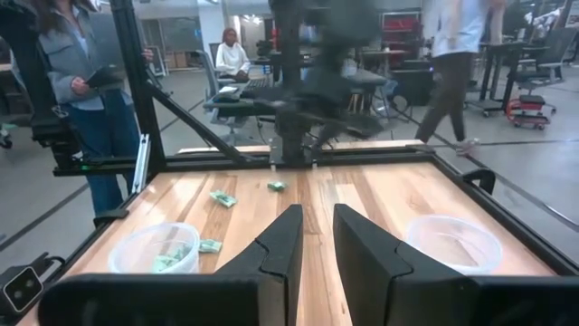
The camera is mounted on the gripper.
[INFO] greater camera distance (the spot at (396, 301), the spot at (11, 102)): the spot at (11, 102)
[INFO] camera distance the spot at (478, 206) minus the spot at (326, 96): 0.190m
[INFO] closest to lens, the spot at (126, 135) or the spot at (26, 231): the spot at (126, 135)
